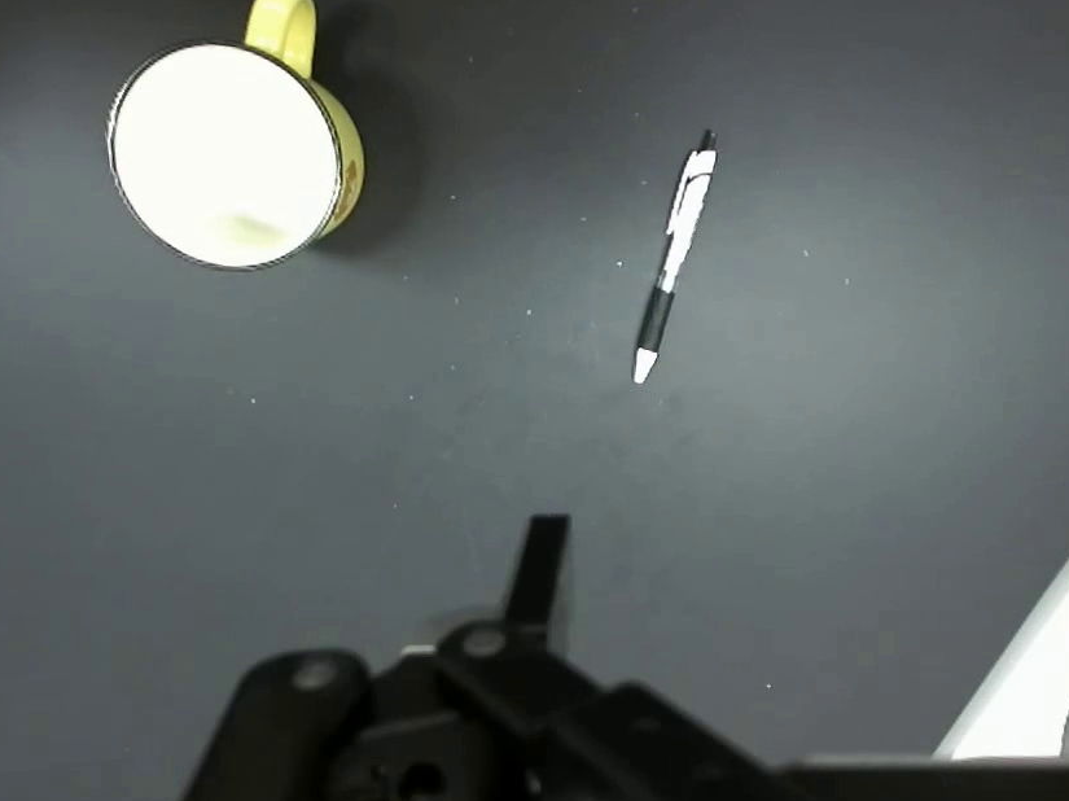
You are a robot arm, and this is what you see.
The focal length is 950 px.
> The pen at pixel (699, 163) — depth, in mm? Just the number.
511
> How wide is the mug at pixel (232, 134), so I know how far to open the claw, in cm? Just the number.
10.0
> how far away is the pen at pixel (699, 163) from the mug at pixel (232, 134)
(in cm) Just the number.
23.0
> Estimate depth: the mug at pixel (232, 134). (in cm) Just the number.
40.6
